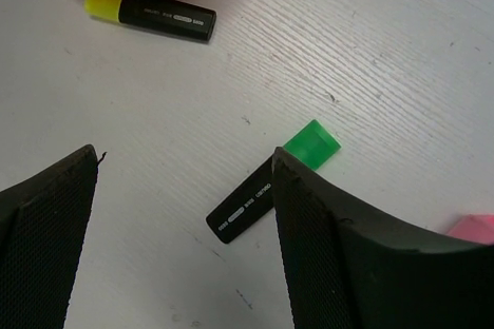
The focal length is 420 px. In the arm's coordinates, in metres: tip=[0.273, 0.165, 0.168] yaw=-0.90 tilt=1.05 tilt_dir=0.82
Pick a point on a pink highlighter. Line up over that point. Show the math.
Pink highlighter: pixel (486, 229)
Where the gripper would land: (246, 162)
Offset right in the image ≈ 0.139 m
Offset up in the image ≈ -0.037 m
Image right, in the arm's axes = (cos(yaw), sin(yaw)) = (cos(-0.90), sin(-0.90)) = (0.622, -0.783)
Image up, in the arm's axes = (-sin(yaw), cos(yaw)) = (0.783, 0.622)
Move = offset right × image right + offset up × image up = 0.139 × (0.622, -0.783) + (-0.037) × (0.783, 0.622) = (0.057, -0.132) m
Target = tip + move = (0.273, 0.165) + (0.057, -0.132) = (0.330, 0.033) m
Length of the move = √(0.057² + (-0.132)²) = 0.144 m
Lined up before moving (within 0.02 m)? 0.144 ≥ 0.02, so no
